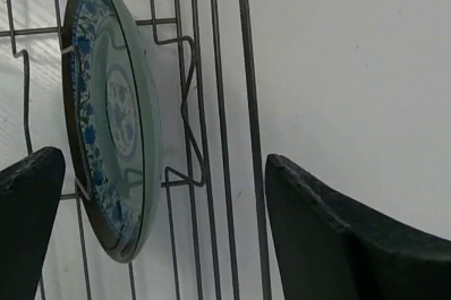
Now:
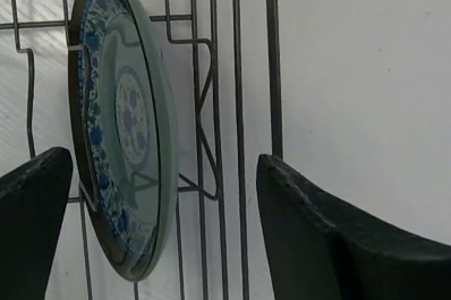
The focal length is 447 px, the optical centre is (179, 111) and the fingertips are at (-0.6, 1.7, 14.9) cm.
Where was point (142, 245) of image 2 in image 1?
[131, 229]
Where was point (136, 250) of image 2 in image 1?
[127, 235]
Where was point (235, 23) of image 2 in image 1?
[214, 24]
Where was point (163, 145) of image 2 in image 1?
[146, 133]
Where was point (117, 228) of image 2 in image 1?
[111, 218]
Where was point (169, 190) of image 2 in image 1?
[153, 176]
